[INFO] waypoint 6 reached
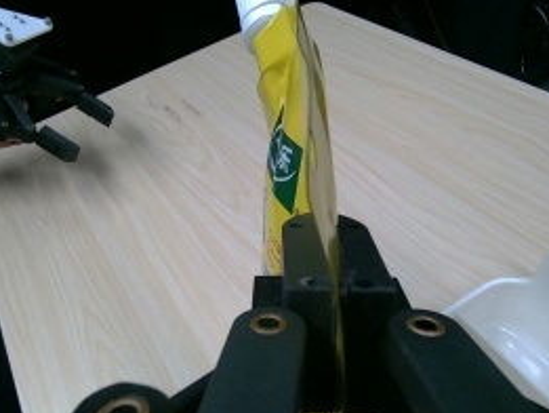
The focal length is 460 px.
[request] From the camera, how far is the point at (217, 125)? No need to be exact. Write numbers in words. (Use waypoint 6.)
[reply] fifty-seven centimetres
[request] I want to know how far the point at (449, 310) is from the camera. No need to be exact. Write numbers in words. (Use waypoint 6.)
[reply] twenty-nine centimetres
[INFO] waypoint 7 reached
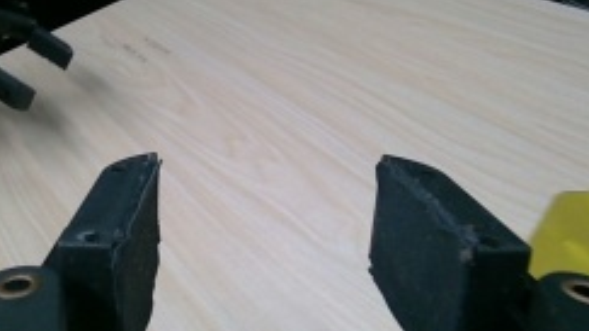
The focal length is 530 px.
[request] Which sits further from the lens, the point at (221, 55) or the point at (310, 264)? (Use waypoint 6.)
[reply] the point at (221, 55)
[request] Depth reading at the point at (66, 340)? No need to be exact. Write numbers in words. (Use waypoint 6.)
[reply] thirty-eight centimetres
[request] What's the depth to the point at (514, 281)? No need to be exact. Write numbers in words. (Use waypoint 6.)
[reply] thirty centimetres
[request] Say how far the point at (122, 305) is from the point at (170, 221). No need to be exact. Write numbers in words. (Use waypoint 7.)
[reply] thirty-two centimetres
